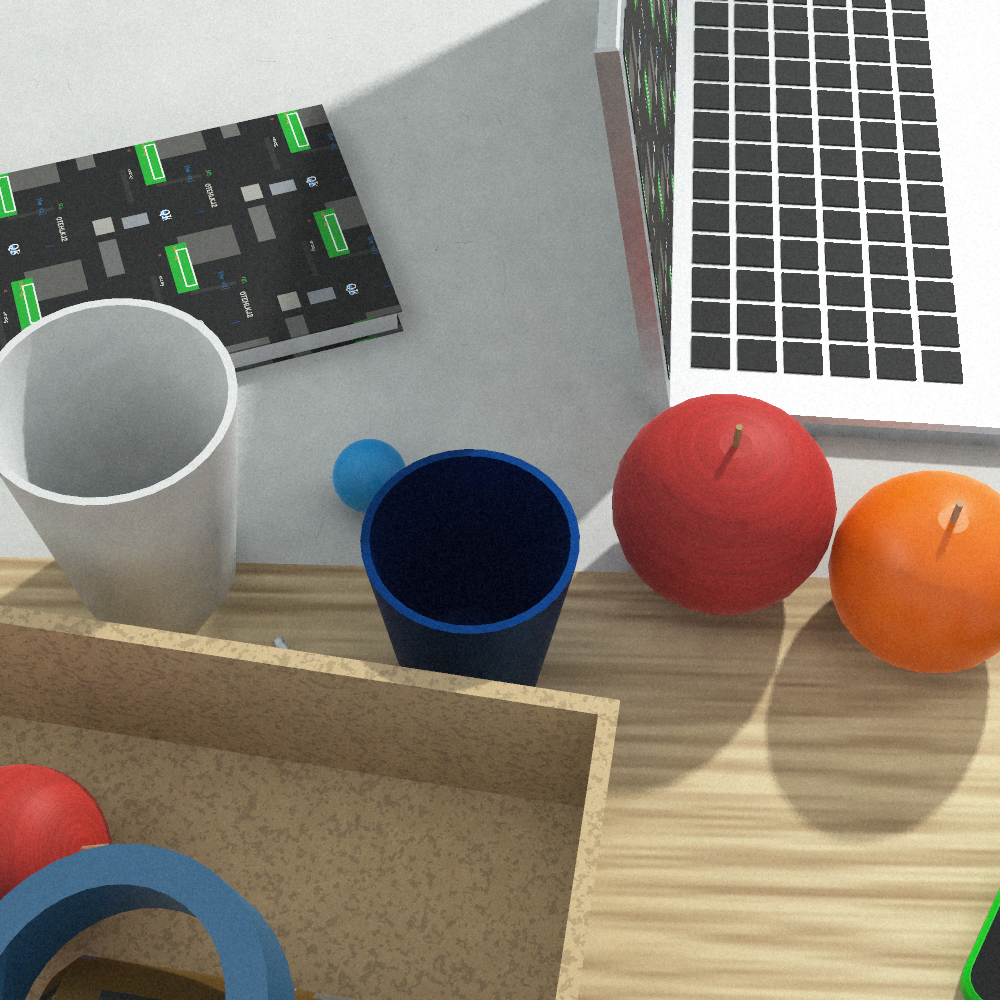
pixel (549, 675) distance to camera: 63.7 cm
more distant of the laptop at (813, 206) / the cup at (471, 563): the laptop
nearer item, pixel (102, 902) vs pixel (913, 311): pixel (102, 902)
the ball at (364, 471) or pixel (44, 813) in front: pixel (44, 813)
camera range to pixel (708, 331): 71.6 cm
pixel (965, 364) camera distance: 70.8 cm
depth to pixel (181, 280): 72.7 cm
